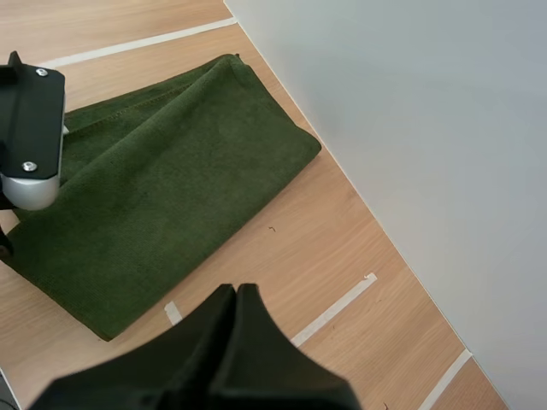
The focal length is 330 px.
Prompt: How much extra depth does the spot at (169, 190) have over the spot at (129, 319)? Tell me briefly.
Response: 55 millimeters behind.

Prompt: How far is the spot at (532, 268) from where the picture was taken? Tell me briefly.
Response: Close to 334 millimeters.

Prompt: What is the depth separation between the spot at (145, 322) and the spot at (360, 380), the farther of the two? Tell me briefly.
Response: 54 millimeters more distance.

